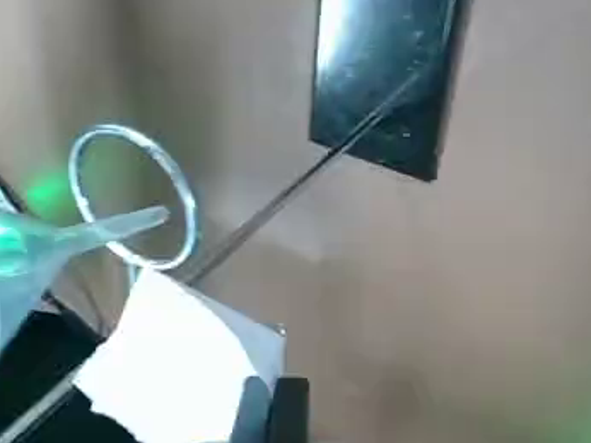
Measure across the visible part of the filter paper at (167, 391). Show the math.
Actual span ≈ 4.0 cm
Edges: (139, 440), (219, 305)
Span in pixels = √((219 − 139)² + (440 − 305)²) = 157 px
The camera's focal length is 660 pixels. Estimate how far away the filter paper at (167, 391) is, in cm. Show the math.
Depth = focal length × actual span ÷ span in pixels = 660 × 4.0 ÷ 157 = 16.8 cm
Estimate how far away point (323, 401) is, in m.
0.865
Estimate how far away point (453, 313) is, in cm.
68.8
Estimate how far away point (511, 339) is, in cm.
66.5
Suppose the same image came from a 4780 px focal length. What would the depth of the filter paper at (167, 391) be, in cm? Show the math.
Depth = focal length × actual span ÷ span in pixels = 4780 × 4.0 ÷ 157 = 121.8 cm
